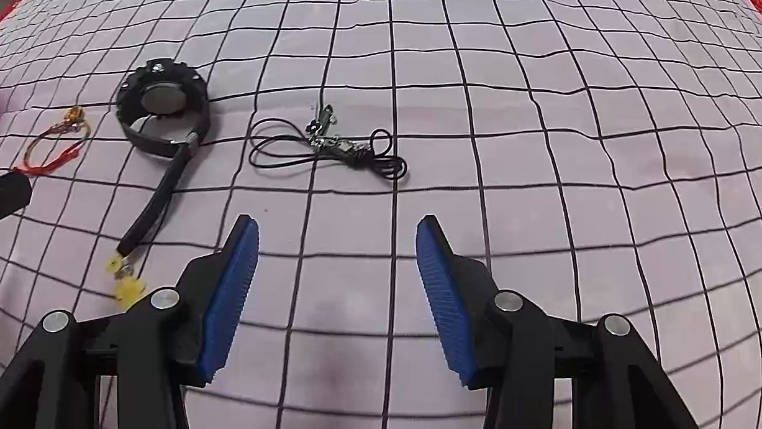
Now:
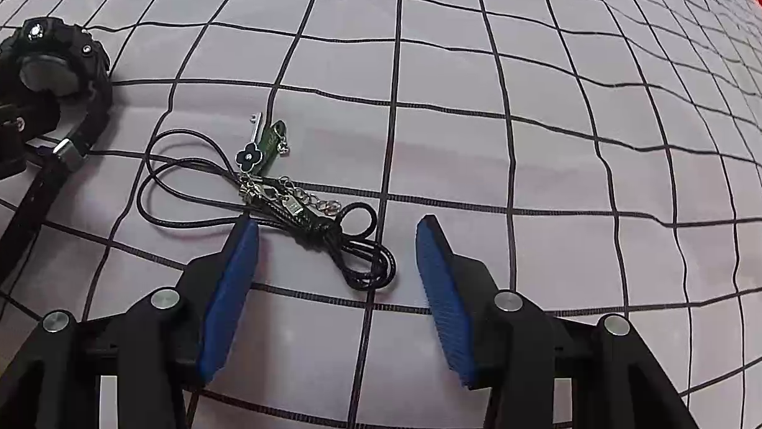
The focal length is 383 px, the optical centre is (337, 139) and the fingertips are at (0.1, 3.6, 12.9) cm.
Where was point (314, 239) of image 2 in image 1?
[359, 162]
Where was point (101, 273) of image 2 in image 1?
[229, 207]
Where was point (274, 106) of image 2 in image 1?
[323, 98]
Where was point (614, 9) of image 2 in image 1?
[550, 1]
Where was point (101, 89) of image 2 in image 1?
[206, 103]
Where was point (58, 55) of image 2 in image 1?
[175, 82]
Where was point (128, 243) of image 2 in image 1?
[248, 184]
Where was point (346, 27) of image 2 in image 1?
[359, 48]
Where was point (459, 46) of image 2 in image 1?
[434, 48]
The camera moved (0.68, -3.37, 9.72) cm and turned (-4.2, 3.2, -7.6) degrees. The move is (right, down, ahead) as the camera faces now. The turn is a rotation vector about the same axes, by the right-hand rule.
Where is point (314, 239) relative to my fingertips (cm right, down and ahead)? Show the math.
Match in image 1: (359, 162)
Lens distortion: small
Without the rotation = (359, 162) rotated by (4.2, -3.2, 7.6) degrees = (336, 135)
Shift in y = 135 - 239 = -104 px
Pixels from centre = 135 - 139 = -4 px
Depth = (focal length * move down - pixels from centre * move ahead) / shift = (383 * (-3.37) - (-4) * 9.72) / (-104) = (-1290.71 - (-38.88)) / (-104) = -1251.83 / (-104) = 12.0 cm
Right of the camera = (x - centre x) * depth / focal length = (314 - 337) * 12.0 / 383 = -0.7 cm
Down from the camera = (y - centre y) * depth / focal length = (239 - 139) * 12.0 / 383 = 3.1 cm
From the fingertips = (right, down, depth) - fingertips = (-0.7, 3.1, 12.0) - (0.1, 3.6, 12.9) = (-0.8, -0.5, -0.9) cm
If I closed now, would that point be between the fingertips? yes
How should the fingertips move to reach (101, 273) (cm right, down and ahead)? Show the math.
Match in image 1: (229, 207)
Lens distortion: too large to triangulate
Depth by eye: about 11.1 cm
Right of the camera: about -8.4 cm
Down from the camera: about 4.8 cm
From the fingertips = (right, down, depth) - fingertips = (-8.4, 4.8, 11.1) - (0.1, 3.6, 12.9) = (-8.5, 1.2, -1.8) cm
If I closed now, would that point be between the fingertips? no
